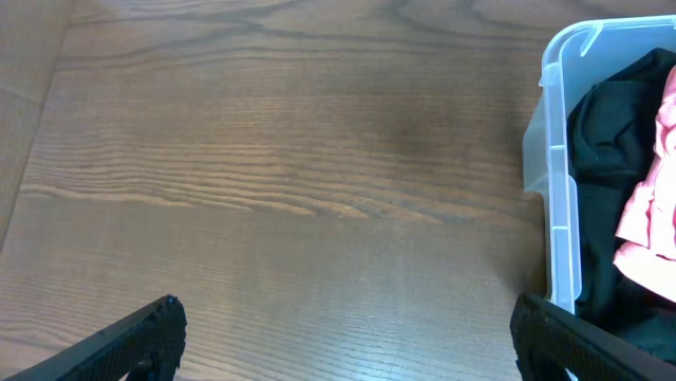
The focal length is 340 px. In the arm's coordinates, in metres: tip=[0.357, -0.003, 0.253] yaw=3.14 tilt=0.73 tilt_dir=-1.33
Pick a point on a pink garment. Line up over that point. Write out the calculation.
Pink garment: pixel (644, 260)
Going straight down, the gripper lands at: (394, 288)
Gap right in the picture ≈ 0.172 m
Gap up in the picture ≈ 0.022 m
Picture right, in the arm's axes = (cos(yaw), sin(yaw)) = (cos(3.14), sin(3.14)) = (-1.000, 0.002)
Picture up, in the arm's axes = (-sin(yaw), cos(yaw)) = (-0.002, -1.000)
Move = gap right · picture right + gap up · picture up = 0.172 · (-1.000, 0.002) + 0.022 · (-0.002, -1.000) = (-0.172, -0.022) m
Target = tip + move = (0.357, -0.003) + (-0.172, -0.022) = (0.185, -0.025) m
Distance to move = √((-0.172)² + (-0.022)²) = 0.173 m
Lined up before the move (within 0.02 m)? 0.173 ≥ 0.02, so no
